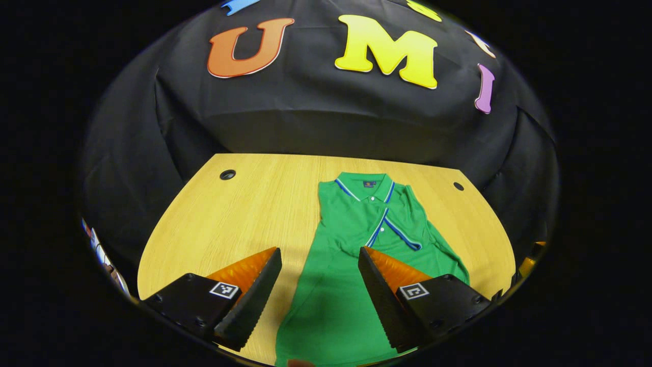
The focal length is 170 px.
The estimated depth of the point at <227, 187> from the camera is 393 mm.
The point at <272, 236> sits 294 mm from the camera.
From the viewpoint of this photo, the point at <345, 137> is 507 mm away.
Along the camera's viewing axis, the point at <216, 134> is 466 mm out.
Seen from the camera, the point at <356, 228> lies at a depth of 321 mm.
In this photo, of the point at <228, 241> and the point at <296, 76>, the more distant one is the point at <296, 76>.
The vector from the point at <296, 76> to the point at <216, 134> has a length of 357 mm.
